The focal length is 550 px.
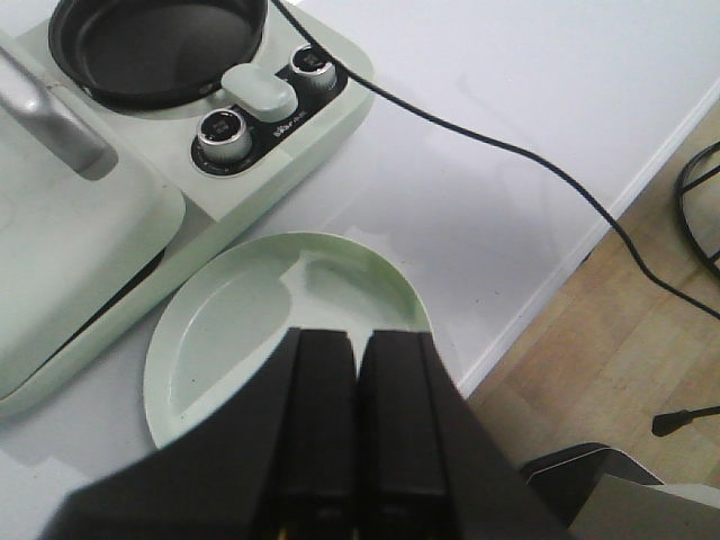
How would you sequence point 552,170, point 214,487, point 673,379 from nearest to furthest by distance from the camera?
1. point 214,487
2. point 552,170
3. point 673,379

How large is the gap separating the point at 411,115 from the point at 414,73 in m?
0.05

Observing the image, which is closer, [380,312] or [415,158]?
[380,312]

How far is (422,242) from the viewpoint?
0.41 meters

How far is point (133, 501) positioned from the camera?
6.1 cm

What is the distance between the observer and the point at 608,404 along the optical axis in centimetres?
114.5

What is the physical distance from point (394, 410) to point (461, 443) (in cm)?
1.2

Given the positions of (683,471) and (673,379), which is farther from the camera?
(673,379)

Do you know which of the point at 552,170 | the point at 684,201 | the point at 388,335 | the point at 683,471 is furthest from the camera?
the point at 684,201

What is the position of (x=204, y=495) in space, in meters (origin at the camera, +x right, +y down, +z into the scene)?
(-0.018, 0.028, 0.063)

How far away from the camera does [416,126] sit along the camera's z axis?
46.4 cm

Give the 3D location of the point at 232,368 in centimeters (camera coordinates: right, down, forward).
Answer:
(-8.4, 8.1, 36.2)

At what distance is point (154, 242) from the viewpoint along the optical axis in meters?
0.32

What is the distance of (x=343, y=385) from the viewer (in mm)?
94

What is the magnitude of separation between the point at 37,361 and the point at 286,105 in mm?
204

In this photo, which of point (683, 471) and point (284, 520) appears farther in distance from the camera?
point (683, 471)

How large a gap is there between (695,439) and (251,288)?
42.86 inches

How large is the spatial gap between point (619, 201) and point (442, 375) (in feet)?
1.24

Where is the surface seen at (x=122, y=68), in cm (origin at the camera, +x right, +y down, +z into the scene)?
(-18.6, -13.7, 43.2)

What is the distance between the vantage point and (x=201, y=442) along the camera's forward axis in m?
0.07

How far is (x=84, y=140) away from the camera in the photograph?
11.92 inches

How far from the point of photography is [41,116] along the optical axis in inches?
11.35

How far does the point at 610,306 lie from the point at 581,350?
0.439 ft
